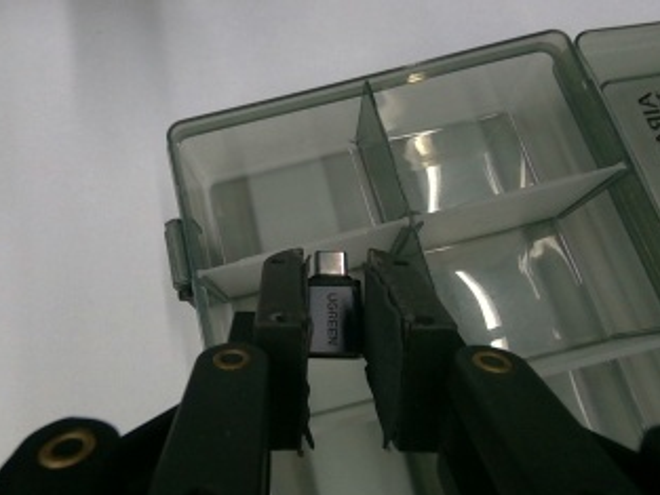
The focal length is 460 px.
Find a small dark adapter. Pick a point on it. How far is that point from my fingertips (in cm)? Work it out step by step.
Where the fingertips would meet: at (324, 279), depth: about 11.2 cm
Small dark adapter: at (334, 289), depth: about 9.2 cm
Ahead = object depth - fingertip depth = 9.2 - 11.2 = -2.0 cm
Right of the fingertips: about 0.0 cm
Down from the fingertips: about 0.1 cm
Total distance = sqrt(ahead^2 + right^2 + down^2) = sqrt((-2.0)^2 + 0.0^2 + 0.1^2) = 2.0 cm
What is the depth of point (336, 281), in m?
0.093
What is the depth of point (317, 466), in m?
0.153
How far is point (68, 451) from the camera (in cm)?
5.5
